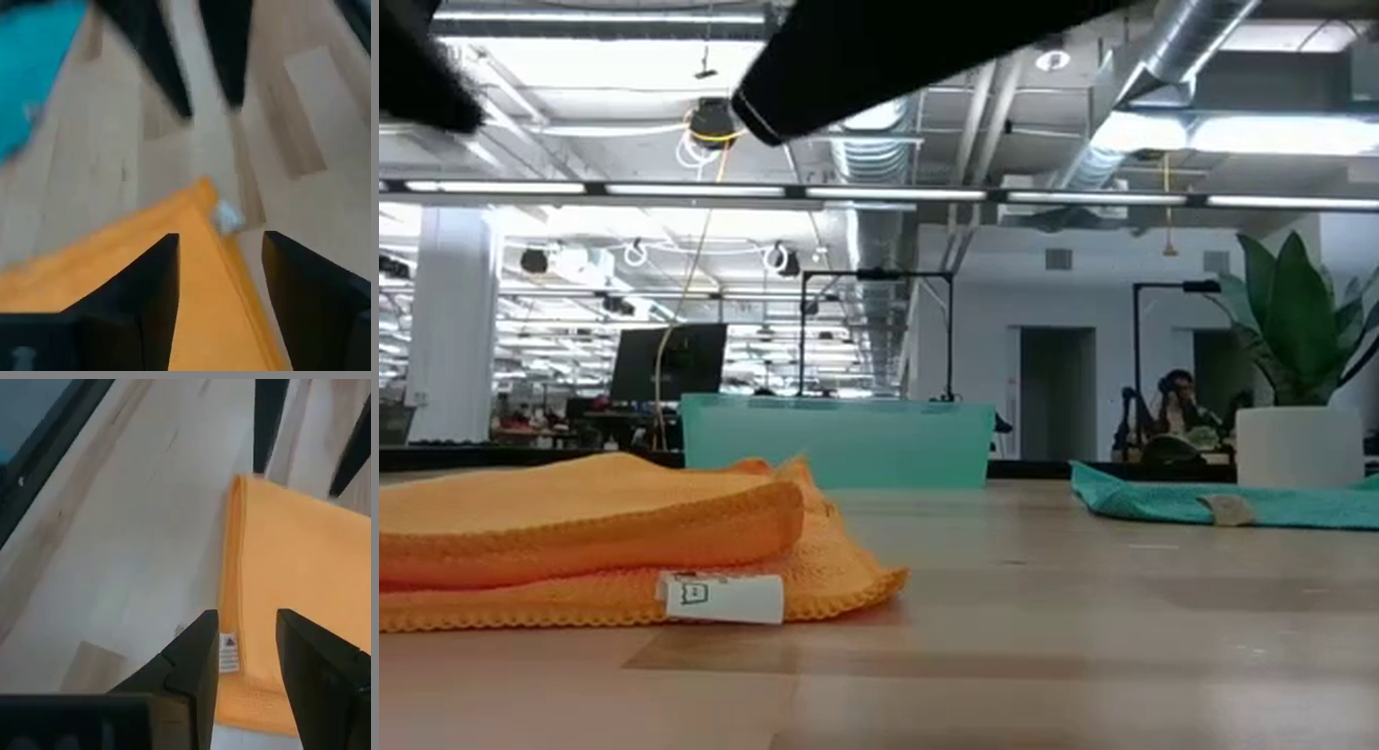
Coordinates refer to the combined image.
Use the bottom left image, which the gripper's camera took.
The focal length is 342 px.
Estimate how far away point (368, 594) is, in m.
0.243
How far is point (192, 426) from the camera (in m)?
0.245
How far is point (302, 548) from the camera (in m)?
0.236
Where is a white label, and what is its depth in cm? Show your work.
Position in the image: (227, 650)
Edges: (229, 633), (229, 672)
Span in pixels = 672 - 633 = 39 px
Actual span ≈ 2.1 cm
Distance = focal length × actual span / span in pixels = 342 × 2.1 / 39 = 18.4 cm
